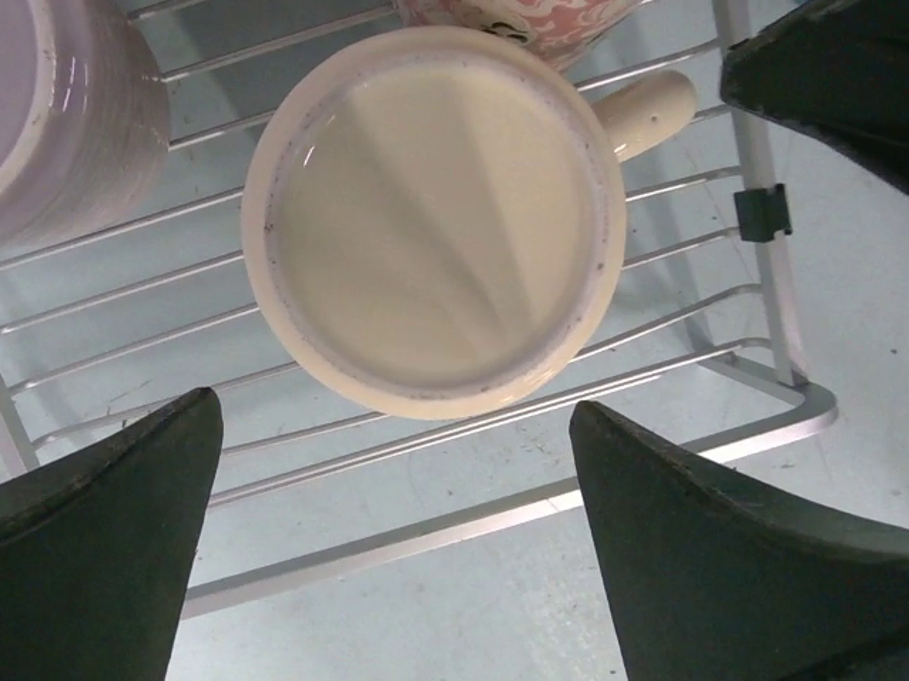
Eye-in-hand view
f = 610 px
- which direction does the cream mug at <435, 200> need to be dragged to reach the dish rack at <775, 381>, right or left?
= right
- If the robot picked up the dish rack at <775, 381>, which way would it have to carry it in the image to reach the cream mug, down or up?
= up
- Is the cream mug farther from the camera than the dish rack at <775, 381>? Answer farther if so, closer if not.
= closer
